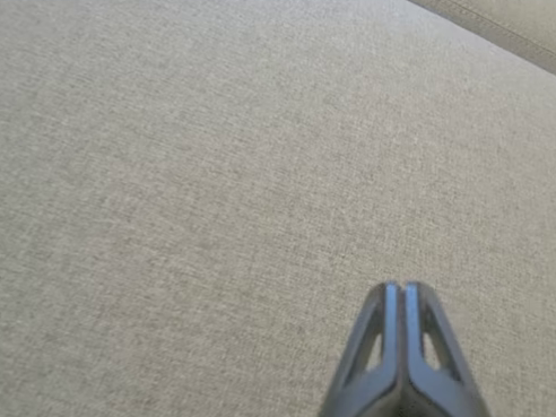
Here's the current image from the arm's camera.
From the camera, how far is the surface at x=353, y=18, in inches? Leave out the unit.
14.0
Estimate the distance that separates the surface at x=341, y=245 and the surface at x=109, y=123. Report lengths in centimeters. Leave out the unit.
9.8
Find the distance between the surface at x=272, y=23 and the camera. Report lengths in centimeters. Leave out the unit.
31.6
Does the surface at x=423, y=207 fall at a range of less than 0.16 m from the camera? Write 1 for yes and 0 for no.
0
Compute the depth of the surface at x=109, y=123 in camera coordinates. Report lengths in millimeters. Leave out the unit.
227
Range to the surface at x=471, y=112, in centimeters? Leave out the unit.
31.2
